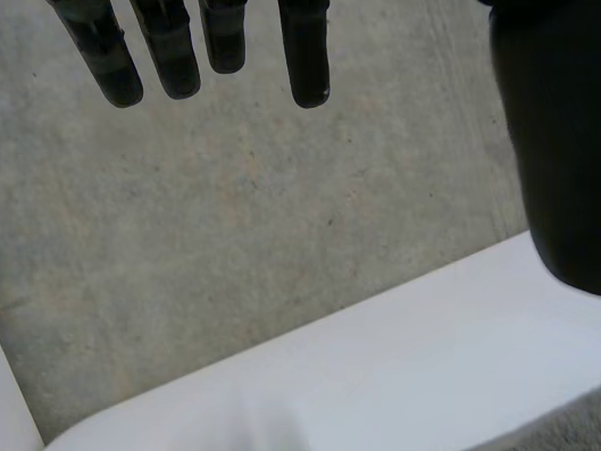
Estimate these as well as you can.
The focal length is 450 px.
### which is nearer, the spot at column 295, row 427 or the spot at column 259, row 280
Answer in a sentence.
The spot at column 295, row 427 is closer.

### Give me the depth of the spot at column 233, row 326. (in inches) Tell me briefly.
19.7 in from the camera.

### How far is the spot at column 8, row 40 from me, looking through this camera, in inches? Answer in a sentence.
It's roughly 17.3 in from the lens.

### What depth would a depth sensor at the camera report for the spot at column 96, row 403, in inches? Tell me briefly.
18.7 in.

